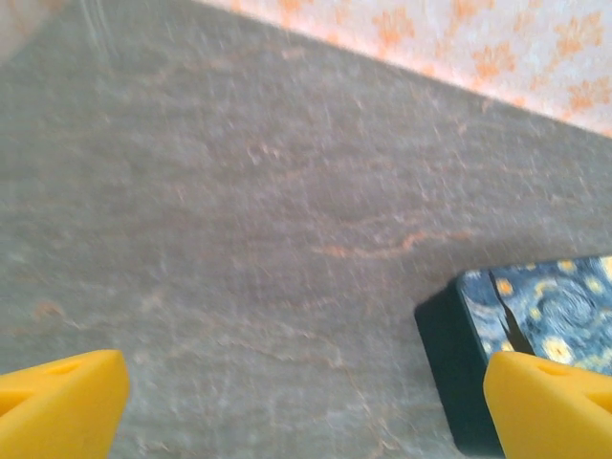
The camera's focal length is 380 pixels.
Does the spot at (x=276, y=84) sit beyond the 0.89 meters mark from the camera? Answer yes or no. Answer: No
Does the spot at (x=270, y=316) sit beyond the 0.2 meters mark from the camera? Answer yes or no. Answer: Yes
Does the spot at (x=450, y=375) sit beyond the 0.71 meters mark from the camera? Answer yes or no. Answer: No
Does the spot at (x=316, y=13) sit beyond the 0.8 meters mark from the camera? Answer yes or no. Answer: No
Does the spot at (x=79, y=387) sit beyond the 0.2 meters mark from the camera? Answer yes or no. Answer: No
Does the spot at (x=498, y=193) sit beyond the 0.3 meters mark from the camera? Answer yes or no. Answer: Yes
